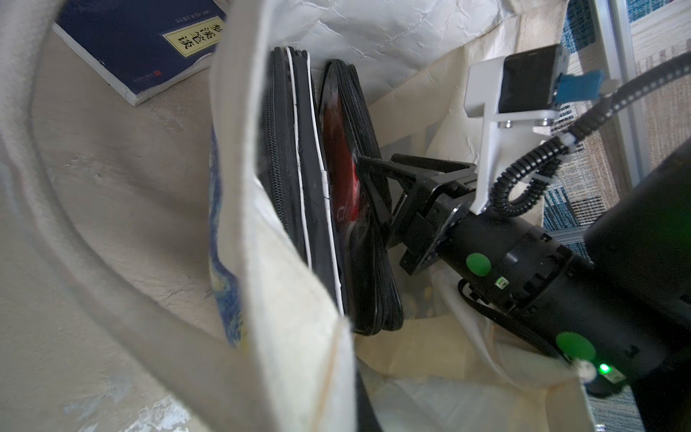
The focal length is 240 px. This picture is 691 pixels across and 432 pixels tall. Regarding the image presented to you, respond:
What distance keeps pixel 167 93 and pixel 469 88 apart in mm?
299

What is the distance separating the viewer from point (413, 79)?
27.8 cm

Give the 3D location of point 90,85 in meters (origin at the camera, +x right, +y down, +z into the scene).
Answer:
(-0.226, -0.108, 0.221)

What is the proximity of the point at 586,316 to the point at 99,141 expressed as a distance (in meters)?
0.37

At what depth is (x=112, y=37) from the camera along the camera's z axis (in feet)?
0.77

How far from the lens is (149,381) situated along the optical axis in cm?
19.2

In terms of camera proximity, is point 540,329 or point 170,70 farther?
point 170,70

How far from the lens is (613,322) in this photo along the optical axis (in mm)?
125

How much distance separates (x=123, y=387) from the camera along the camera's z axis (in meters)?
0.18

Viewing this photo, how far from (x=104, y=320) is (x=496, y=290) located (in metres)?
0.28

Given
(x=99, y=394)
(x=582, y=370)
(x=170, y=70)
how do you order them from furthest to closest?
(x=170, y=70), (x=99, y=394), (x=582, y=370)

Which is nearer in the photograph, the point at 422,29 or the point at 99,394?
the point at 99,394

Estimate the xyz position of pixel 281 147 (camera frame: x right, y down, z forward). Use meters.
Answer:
(-0.039, -0.043, 0.174)

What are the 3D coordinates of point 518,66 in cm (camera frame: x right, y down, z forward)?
(11.7, -8.6, 15.3)

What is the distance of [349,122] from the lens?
0.21 meters

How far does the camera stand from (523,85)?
0.495 feet

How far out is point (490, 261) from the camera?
0.15m

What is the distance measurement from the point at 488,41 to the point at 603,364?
242 mm

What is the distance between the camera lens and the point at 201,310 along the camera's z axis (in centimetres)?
22.8

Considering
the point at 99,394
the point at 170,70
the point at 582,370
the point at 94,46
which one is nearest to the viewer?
the point at 582,370

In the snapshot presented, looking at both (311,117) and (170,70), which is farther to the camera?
(170,70)

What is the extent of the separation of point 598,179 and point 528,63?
0.74 meters

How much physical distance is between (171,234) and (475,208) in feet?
0.85
